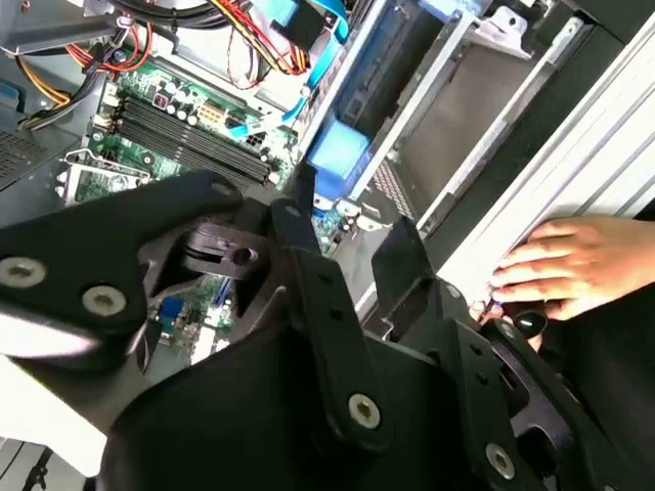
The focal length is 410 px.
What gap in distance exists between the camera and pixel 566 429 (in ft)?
0.298

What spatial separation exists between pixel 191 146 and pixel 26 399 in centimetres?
31.3

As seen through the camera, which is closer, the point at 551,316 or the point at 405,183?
the point at 405,183

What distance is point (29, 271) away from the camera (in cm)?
6.2

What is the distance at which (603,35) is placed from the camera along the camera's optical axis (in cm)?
17.6

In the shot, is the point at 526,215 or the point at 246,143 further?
the point at 526,215

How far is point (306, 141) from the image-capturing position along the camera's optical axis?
223mm

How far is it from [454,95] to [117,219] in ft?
0.957

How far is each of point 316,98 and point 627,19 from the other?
15.6 cm

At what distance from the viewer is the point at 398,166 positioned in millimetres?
360

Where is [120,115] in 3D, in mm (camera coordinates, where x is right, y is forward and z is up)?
(-169, 329, 105)

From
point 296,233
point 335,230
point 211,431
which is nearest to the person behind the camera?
point 211,431

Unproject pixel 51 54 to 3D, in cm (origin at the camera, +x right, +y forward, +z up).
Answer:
(-21.7, 31.6, 14.9)

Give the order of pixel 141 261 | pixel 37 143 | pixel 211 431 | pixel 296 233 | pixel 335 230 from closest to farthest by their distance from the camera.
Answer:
pixel 211 431
pixel 141 261
pixel 296 233
pixel 37 143
pixel 335 230

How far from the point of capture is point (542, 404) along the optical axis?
0.321 feet

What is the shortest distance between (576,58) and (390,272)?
0.136m

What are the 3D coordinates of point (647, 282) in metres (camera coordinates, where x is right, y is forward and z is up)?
(0.322, 0.402, -0.040)

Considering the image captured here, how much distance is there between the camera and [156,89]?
326mm

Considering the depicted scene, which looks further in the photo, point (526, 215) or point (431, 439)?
point (526, 215)

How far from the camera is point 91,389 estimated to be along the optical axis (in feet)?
0.207

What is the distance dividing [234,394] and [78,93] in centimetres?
33.9

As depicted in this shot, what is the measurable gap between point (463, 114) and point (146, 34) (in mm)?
237

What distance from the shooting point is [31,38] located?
201mm
